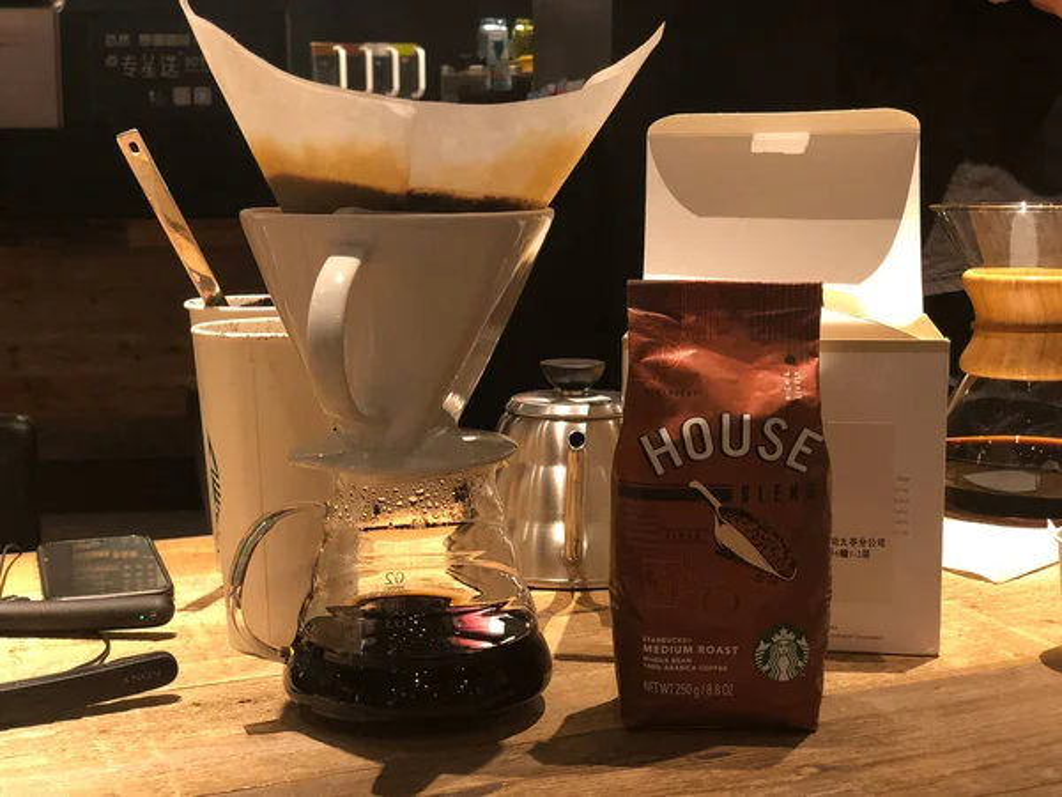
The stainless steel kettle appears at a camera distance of 41 inches.
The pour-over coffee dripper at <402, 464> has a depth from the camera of 32 inches.
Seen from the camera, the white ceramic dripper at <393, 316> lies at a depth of 31 inches.
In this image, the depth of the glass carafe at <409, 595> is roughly 33 inches.
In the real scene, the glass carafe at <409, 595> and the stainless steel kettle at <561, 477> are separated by 9 inches, point to point.
